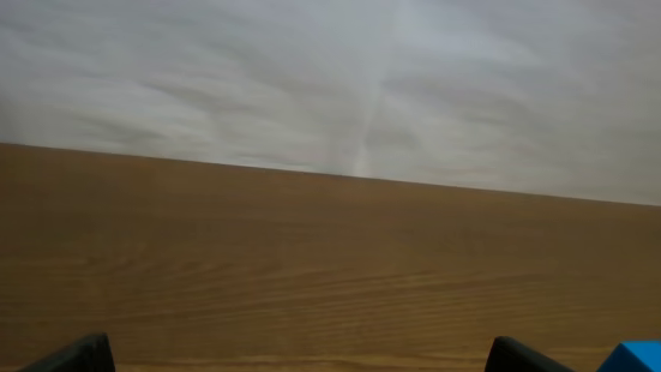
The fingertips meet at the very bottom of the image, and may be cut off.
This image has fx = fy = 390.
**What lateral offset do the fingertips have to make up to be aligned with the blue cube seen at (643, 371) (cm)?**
18.8 centimetres right or so.

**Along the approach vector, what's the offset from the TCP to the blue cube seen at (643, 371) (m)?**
It's 0.095 metres.

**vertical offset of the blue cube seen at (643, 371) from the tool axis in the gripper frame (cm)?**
You'd move 9.8 centimetres down.

